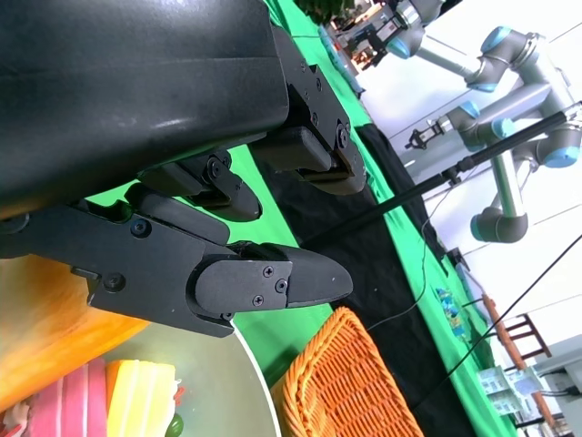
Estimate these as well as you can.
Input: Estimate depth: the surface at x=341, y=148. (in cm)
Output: Close to 13.4 cm.
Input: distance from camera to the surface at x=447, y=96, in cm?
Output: 151.6 cm or so.
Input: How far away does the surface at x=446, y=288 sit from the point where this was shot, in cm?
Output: Maybe 104.6 cm.
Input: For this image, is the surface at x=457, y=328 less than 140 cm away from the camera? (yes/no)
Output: yes
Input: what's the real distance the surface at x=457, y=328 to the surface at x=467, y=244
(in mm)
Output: About 966 mm apart.
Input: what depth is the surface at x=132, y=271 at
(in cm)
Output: The surface at x=132, y=271 sits about 8.0 cm away.
